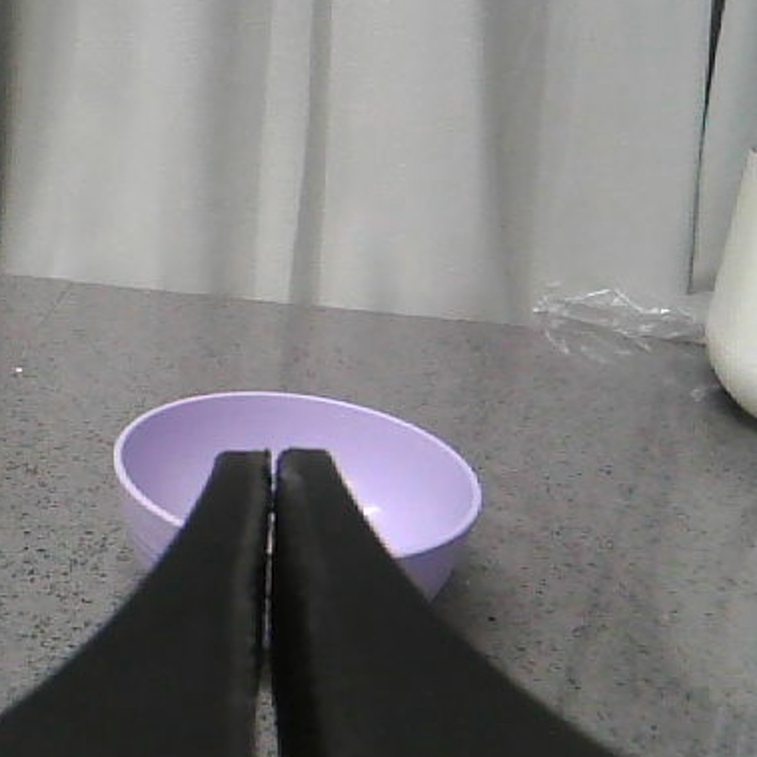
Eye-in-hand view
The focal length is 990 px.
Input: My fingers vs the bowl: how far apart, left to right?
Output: 50 mm to the right.
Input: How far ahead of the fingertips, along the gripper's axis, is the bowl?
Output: 248 mm.
